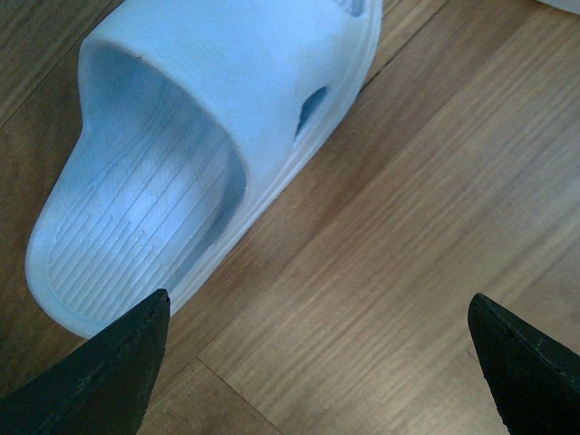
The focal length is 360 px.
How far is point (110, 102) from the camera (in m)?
0.161
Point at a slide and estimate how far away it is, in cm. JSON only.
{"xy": [200, 136], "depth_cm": 17.4}
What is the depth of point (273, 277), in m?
0.192
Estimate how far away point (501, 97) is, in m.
0.183
